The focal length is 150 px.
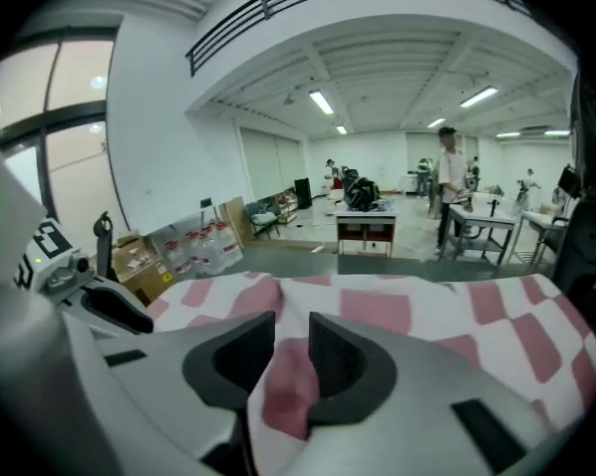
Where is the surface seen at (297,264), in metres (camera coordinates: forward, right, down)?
(1.630, -0.005, 0.290)

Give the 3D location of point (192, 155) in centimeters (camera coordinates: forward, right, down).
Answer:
(197.9, -170.7, -135.6)

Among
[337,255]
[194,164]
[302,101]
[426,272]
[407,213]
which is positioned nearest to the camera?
[426,272]

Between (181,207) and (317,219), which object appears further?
(317,219)

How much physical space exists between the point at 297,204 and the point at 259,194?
1928 millimetres

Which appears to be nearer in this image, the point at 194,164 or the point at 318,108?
the point at 194,164

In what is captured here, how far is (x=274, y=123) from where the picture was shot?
3753mm

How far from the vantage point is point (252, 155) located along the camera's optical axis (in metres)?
3.405

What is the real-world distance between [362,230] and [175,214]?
2623mm

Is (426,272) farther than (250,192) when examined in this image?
No

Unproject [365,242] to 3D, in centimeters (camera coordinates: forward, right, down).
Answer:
(159.6, 74.8, 4.8)

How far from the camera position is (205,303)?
7.16 inches

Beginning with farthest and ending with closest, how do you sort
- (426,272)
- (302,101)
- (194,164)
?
1. (302,101)
2. (194,164)
3. (426,272)

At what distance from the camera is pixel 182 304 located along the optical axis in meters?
0.180

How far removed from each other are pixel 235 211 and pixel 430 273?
310.8cm

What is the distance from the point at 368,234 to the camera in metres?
1.685

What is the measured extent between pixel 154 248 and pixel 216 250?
71.8cm

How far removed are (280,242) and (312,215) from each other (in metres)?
2.029

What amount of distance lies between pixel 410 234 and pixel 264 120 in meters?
4.339

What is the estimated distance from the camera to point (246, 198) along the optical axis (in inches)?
125.91

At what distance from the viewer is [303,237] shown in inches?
117.03

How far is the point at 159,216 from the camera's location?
5.393ft

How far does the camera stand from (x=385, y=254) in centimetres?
176.8
